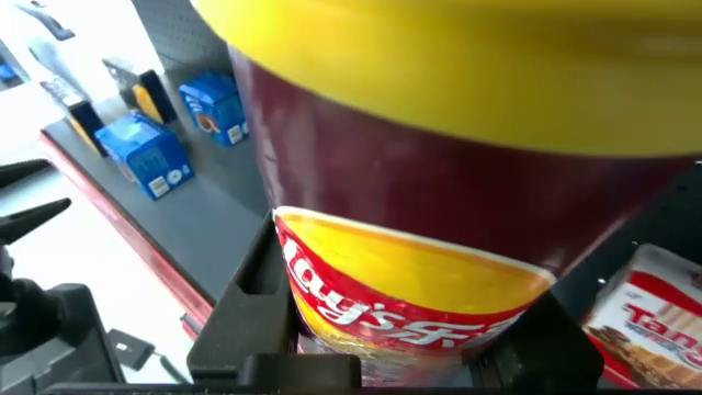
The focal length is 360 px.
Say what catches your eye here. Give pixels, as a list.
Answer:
- can (440, 209)

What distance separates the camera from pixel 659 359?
28.6cm

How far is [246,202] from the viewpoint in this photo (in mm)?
562

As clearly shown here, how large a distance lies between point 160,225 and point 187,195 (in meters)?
0.064

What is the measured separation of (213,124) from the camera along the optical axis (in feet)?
2.099

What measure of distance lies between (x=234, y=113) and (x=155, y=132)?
136mm

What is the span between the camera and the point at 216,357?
72 mm

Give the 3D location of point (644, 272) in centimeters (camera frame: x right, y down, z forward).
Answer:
(22.1, 5.7, 26.7)

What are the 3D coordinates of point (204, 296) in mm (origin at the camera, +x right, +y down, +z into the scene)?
(-182, 126, 449)

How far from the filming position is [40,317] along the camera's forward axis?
17.76 inches

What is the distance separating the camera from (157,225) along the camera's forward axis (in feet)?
1.820

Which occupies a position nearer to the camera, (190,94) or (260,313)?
(260,313)

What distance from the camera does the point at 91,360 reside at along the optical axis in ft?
1.519

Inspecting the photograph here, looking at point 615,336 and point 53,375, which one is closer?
point 615,336

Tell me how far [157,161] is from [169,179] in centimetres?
3.9

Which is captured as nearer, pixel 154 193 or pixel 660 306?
pixel 660 306

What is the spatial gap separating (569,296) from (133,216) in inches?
24.54

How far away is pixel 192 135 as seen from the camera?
2.318 feet
